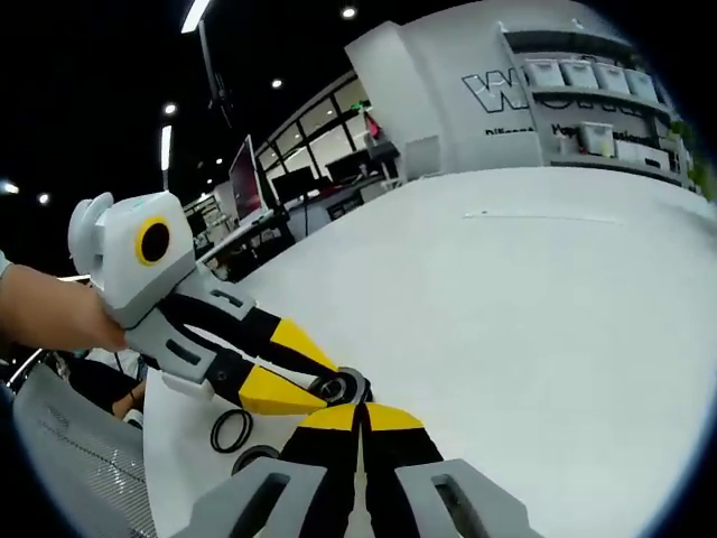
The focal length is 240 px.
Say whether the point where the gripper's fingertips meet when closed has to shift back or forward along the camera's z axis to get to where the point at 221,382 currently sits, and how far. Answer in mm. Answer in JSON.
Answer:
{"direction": "back", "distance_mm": 25}

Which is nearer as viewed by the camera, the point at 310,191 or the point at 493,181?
the point at 493,181

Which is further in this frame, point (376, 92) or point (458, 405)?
point (376, 92)

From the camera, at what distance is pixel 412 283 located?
248 mm

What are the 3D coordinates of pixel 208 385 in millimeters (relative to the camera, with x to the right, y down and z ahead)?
(-81, 53, 100)

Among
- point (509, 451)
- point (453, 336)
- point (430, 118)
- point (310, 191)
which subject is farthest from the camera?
point (310, 191)

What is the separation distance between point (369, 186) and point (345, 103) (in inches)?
76.43

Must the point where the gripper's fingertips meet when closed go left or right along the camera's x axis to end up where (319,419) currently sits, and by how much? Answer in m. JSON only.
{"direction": "left", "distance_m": 0.020}

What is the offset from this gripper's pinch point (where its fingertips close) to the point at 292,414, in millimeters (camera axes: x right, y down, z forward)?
(-41, 8, -13)

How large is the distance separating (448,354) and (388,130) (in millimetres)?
2557

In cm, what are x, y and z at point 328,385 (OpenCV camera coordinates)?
(-2.0, 6.2, 13.8)

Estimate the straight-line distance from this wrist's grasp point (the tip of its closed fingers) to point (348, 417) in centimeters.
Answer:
4.3

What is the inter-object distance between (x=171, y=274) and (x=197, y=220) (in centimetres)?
374.6

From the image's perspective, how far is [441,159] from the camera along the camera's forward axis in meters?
1.745

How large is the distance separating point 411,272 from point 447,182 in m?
0.650

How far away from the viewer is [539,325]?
0.133 m

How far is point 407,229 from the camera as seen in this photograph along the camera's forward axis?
415 millimetres

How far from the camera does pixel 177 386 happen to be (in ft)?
0.303

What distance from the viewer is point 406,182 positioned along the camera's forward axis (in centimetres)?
221.1

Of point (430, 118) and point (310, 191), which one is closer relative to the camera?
point (430, 118)

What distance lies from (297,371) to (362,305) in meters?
0.116

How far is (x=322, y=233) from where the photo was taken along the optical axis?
2.115 ft

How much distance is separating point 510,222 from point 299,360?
336 mm

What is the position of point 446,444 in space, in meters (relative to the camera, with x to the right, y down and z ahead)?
(0.044, 0.081, 0.096)

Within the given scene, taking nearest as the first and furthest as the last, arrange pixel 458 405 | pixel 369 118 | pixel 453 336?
1. pixel 458 405
2. pixel 453 336
3. pixel 369 118

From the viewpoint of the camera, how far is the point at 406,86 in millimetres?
1677

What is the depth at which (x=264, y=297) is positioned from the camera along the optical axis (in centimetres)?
37.4
